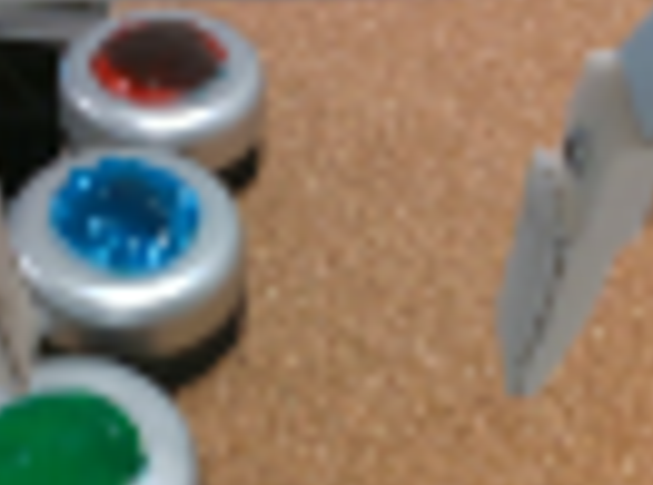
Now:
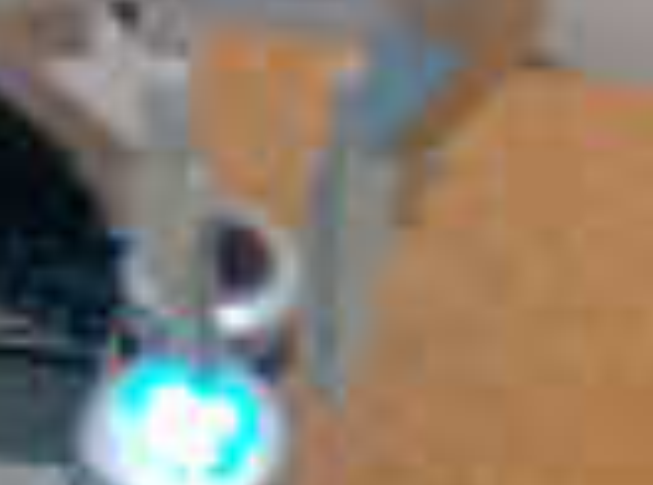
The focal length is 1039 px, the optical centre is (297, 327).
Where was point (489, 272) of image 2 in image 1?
[474, 88]
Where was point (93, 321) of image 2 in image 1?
hidden
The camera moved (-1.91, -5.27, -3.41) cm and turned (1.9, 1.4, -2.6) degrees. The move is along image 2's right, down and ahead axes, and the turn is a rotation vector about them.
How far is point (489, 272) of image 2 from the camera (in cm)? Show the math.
In image 1: (474, 88)
Lens distortion: small
Corrected for the turn = (474, 88) rotated by (-1.9, -1.4, 2.6) degrees = (457, 132)
Shift in y = 132 - 272 = -140 px
Pixels from centre = 132 - 327 = -195 px
Depth = (focal length * move down - pixels from centre * move ahead) / shift = (1039 * (-5.27) - (-195) * (-3.41)) / (-140) = (-5475.53 - 664.95) / (-140) = -6140.48 / (-140) = 43.9 cm
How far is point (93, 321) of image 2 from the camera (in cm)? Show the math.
In image 1: hidden, so can't triangulate
Depth by eye ≈ 192.4 cm
